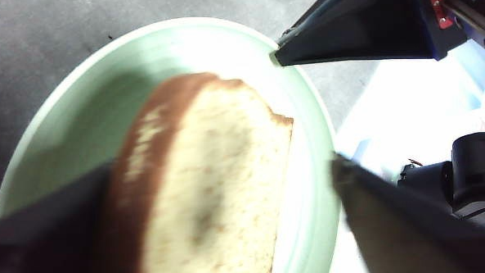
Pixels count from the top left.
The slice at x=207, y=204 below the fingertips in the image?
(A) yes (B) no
A
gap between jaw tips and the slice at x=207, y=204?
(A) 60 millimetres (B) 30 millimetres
B
